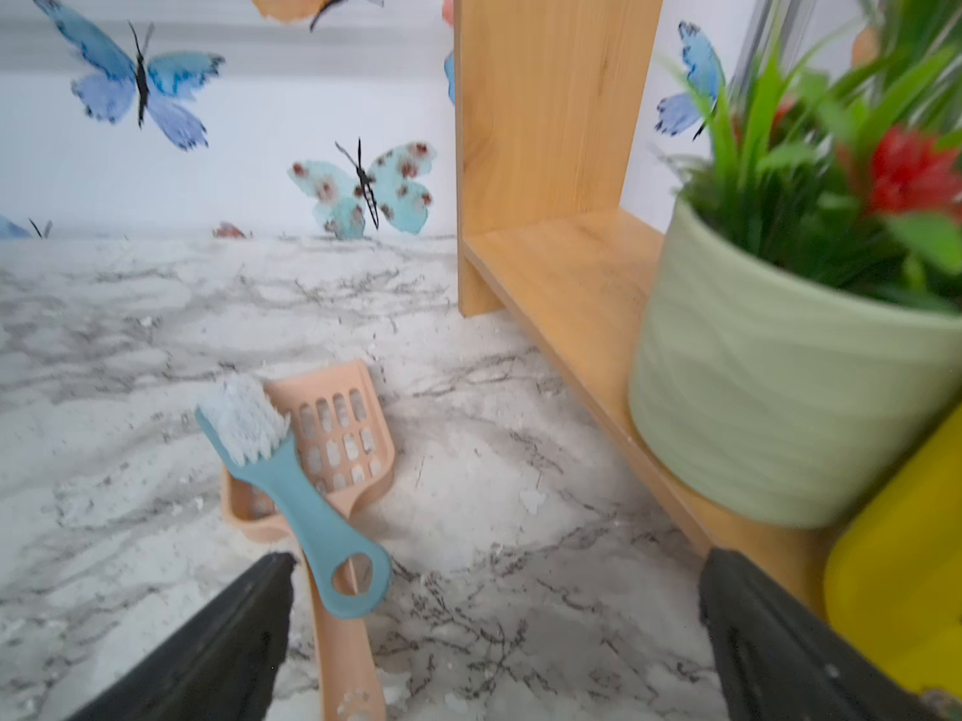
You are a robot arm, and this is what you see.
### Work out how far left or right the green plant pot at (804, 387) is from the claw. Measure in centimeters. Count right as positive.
8.6

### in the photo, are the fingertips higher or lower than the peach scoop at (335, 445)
lower

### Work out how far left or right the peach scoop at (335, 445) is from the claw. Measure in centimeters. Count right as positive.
-9.4

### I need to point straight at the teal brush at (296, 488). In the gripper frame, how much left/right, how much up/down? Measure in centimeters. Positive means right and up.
(-9.7, -7.2)

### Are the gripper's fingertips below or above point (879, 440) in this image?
below

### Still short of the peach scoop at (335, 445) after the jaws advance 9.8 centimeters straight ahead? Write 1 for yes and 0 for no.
1

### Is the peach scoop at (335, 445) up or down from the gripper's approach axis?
down

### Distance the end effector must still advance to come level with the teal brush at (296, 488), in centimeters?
9.8

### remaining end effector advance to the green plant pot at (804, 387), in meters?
0.038

